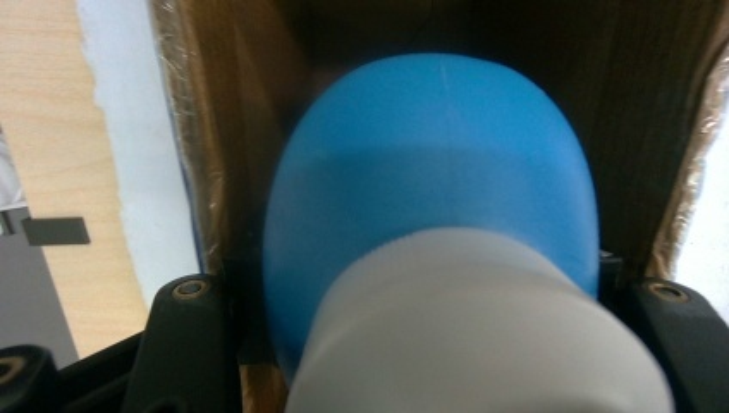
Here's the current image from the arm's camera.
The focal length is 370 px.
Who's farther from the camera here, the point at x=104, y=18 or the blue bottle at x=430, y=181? The point at x=104, y=18
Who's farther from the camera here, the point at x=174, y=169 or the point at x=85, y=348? The point at x=85, y=348
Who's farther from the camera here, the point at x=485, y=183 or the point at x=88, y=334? The point at x=88, y=334
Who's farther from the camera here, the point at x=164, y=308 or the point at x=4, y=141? The point at x=4, y=141
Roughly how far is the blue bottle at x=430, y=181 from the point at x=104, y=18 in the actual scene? 23.8 cm
